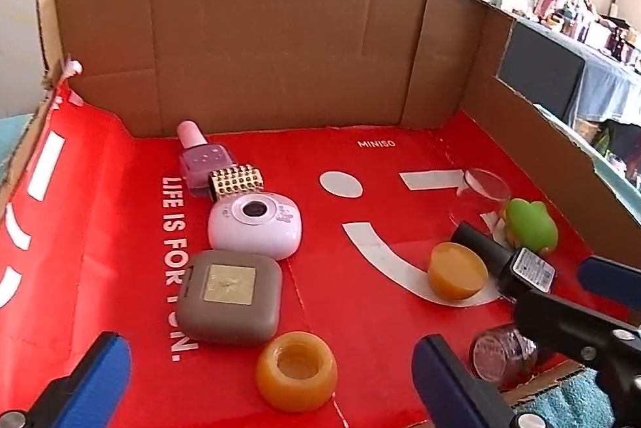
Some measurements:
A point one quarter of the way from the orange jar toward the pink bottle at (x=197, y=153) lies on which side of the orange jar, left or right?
left

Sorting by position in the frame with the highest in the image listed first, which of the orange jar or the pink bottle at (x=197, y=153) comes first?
the pink bottle

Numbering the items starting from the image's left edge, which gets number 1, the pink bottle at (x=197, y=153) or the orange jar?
the pink bottle

